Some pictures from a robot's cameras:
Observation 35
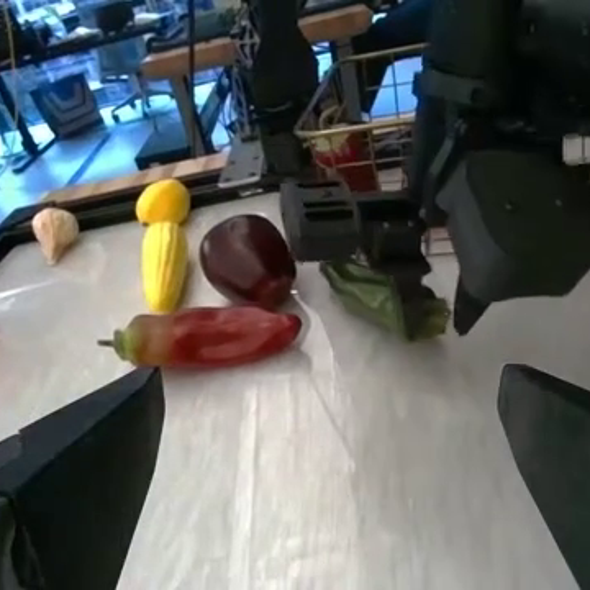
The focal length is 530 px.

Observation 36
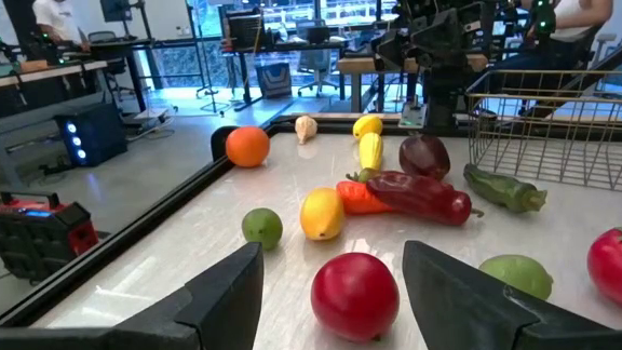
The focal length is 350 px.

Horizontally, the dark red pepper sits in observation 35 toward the left.
